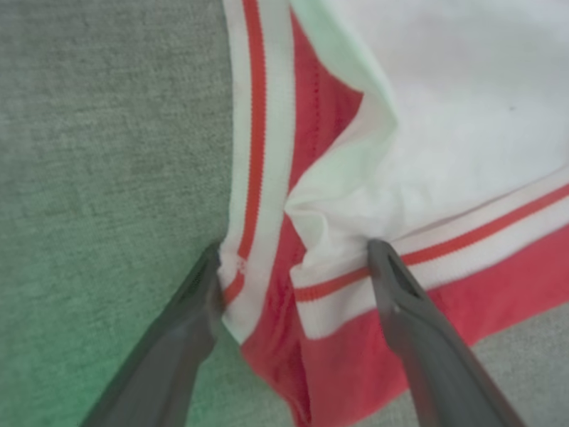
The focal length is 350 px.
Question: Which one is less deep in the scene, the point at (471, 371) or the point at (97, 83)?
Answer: the point at (471, 371)

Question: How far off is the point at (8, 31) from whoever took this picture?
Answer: about 79mm

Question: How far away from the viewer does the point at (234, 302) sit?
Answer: about 93mm

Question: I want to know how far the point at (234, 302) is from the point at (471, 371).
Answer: about 56mm

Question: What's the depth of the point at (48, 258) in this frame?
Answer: about 86mm

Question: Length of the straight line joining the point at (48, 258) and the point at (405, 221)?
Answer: about 92mm

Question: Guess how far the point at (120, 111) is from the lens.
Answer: about 83mm

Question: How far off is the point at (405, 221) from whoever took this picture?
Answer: about 99mm

